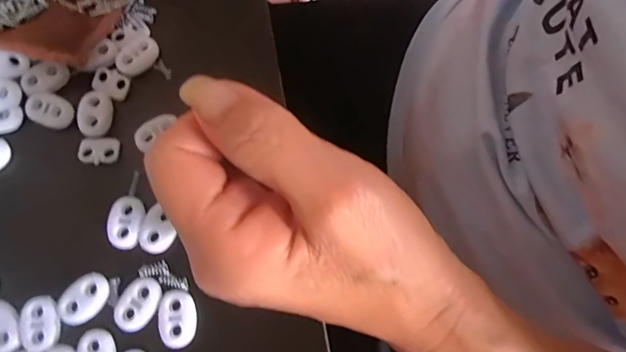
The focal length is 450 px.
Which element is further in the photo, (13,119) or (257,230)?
(13,119)

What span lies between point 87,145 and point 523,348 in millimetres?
204

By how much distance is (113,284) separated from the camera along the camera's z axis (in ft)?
0.645

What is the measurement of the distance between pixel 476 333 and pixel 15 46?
0.234 meters

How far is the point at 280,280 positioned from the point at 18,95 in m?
0.173

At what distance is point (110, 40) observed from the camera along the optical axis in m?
0.226

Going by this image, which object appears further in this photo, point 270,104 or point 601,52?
point 601,52

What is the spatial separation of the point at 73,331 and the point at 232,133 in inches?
5.00

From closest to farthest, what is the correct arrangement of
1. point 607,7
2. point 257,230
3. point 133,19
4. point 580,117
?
point 257,230, point 607,7, point 580,117, point 133,19

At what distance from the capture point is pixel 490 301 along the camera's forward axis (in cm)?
15.4

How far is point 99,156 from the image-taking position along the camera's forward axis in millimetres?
212

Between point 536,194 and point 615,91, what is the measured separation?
2.93 inches

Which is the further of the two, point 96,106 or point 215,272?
point 96,106

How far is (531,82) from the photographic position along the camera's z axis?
235 millimetres

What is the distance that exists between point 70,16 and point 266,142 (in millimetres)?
166

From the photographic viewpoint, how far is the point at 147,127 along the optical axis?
0.214 m

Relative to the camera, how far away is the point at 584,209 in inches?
8.74

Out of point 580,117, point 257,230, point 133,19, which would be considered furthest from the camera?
point 133,19

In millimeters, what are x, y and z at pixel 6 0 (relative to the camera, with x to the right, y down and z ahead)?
(-156, -90, 229)

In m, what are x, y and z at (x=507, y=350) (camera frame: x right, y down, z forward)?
(0.065, 0.059, 0.151)

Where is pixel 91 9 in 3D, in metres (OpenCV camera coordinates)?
(-0.114, -0.086, 0.231)

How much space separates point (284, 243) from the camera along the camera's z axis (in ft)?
0.431

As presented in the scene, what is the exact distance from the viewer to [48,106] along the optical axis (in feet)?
0.707
